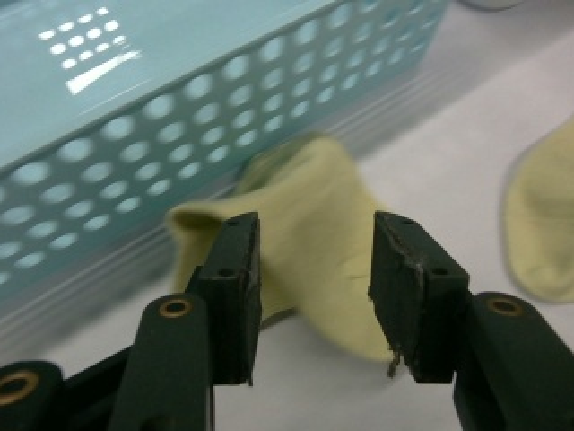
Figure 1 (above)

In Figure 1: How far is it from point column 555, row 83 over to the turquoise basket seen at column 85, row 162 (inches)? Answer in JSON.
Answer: {"result_in": 9.6}
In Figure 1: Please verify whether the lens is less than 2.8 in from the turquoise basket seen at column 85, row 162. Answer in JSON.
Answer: {"result": false}
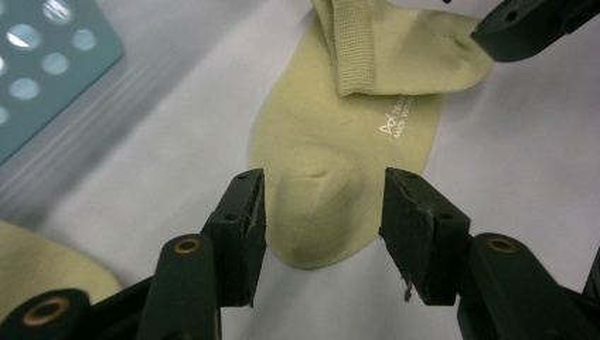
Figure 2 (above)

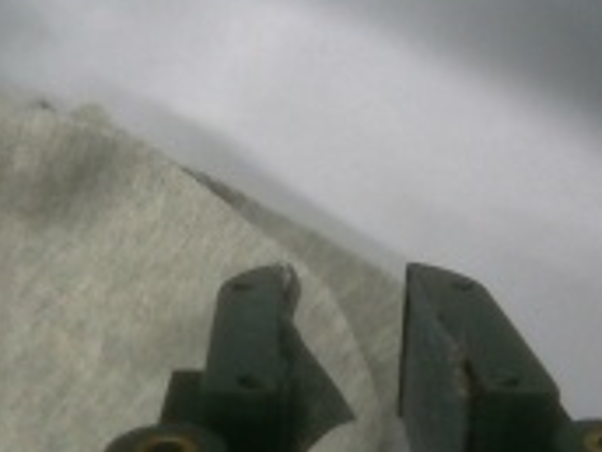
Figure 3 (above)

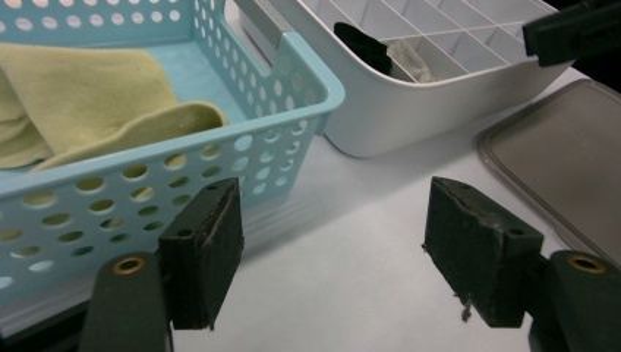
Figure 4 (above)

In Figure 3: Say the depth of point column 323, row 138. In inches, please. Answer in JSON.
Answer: {"result_in": 6.9}
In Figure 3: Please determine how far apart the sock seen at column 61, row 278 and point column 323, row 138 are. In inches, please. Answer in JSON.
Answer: {"result_in": 2.7}
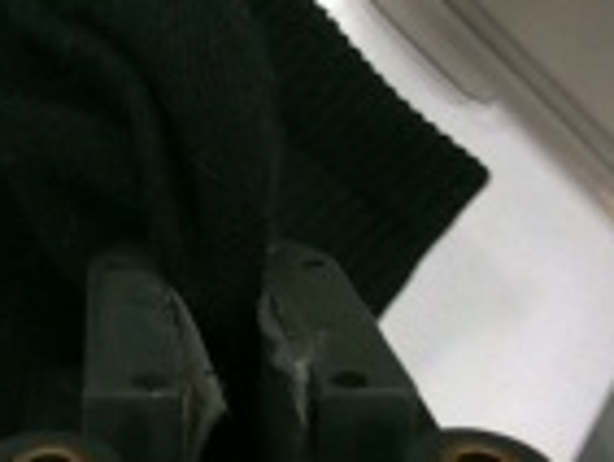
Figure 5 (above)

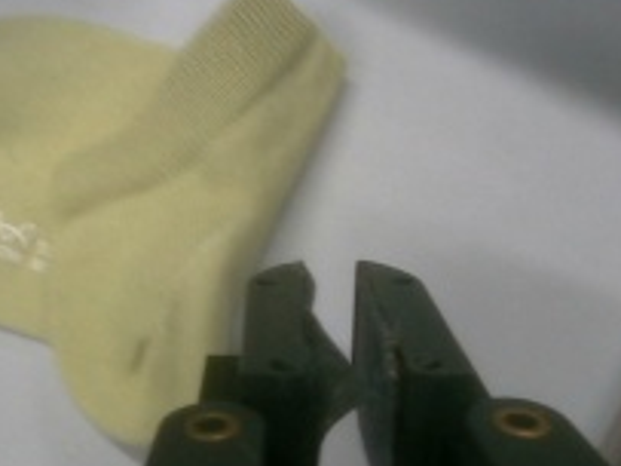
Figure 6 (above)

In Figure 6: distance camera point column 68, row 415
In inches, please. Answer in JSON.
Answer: {"result_in": 5.5}
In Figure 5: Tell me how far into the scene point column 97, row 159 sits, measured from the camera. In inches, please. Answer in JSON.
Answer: {"result_in": 3.9}
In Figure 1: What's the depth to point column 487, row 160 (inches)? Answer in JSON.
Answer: {"result_in": 7.9}
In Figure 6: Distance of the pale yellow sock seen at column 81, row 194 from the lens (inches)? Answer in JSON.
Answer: {"result_in": 6.1}
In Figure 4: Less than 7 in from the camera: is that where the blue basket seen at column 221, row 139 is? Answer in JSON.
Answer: {"result": true}
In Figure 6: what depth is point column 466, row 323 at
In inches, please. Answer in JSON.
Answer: {"result_in": 5.1}
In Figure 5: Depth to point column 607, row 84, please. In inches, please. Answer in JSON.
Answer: {"result_in": 9.4}
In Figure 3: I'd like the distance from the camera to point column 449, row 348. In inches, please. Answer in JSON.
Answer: {"result_in": 3.2}
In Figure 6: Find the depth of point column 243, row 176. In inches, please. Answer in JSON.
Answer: {"result_in": 5.7}
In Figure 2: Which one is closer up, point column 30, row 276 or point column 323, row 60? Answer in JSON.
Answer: {"result": "point column 30, row 276"}
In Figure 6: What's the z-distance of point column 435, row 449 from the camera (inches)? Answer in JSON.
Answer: {"result_in": 2.8}
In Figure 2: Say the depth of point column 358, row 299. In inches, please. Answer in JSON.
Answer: {"result_in": 4.9}
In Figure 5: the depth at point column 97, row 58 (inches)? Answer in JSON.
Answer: {"result_in": 3.8}
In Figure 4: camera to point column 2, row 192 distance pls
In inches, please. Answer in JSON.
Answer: {"result_in": 3.7}
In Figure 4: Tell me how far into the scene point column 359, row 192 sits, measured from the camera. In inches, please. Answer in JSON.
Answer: {"result_in": 9.2}
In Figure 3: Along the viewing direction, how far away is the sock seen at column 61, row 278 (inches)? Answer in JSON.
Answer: {"result_in": 6.7}
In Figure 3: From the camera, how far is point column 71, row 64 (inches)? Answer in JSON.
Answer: {"result_in": 8.4}
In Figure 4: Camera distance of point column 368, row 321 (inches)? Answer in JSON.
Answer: {"result_in": 7.0}
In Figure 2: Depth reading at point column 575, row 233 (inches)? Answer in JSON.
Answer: {"result_in": 5.3}
